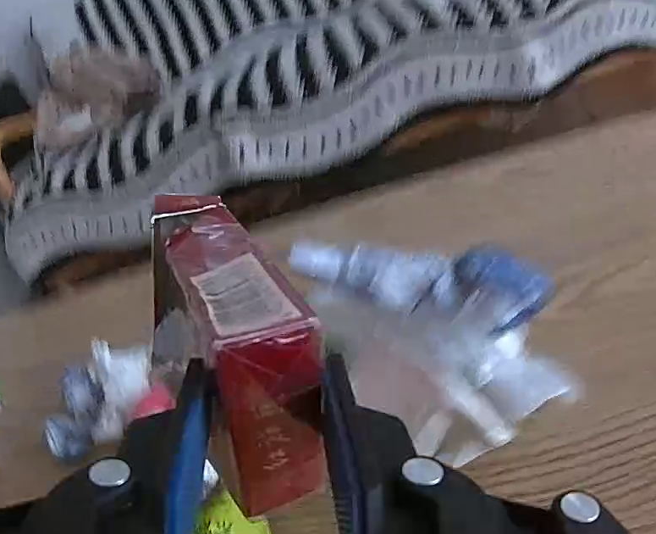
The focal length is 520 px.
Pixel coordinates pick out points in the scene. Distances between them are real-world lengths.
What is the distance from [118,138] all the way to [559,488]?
1.099m

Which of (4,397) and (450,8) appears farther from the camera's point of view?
(450,8)

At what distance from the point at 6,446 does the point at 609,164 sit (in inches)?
23.61

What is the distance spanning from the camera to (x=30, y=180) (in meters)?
1.105

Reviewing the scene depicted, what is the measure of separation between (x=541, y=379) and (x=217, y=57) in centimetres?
134.9

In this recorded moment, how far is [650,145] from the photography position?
389 mm

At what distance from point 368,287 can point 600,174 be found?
264 millimetres

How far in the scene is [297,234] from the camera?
1.652 ft

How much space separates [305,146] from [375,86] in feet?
0.576

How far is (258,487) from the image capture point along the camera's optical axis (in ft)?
0.395

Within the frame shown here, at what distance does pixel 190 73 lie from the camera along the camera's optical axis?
54.22 inches

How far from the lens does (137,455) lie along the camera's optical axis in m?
0.084

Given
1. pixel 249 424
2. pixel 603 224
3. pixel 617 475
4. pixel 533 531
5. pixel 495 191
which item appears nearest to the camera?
pixel 533 531

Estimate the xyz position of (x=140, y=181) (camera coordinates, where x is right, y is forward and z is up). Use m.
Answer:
(-0.383, 1.014, 0.175)

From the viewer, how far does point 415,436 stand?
222 mm

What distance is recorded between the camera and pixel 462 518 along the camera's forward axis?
6.9 centimetres

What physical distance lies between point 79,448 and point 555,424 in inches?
12.93

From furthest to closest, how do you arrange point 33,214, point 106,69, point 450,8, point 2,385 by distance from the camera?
point 106,69 → point 33,214 → point 450,8 → point 2,385

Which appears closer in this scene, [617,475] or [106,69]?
[617,475]

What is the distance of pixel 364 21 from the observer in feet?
3.331

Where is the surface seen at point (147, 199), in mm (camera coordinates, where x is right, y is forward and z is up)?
(-374, 1036, 140)

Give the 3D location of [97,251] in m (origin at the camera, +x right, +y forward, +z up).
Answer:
(-0.515, 1.090, 0.034)

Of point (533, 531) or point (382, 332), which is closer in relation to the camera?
point (533, 531)
